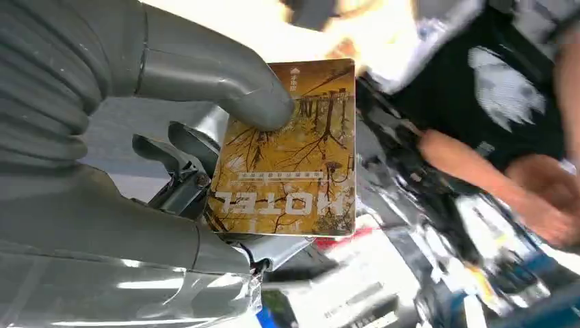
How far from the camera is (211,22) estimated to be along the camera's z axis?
356mm

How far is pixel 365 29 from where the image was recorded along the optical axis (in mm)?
534

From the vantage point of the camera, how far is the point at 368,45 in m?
0.583
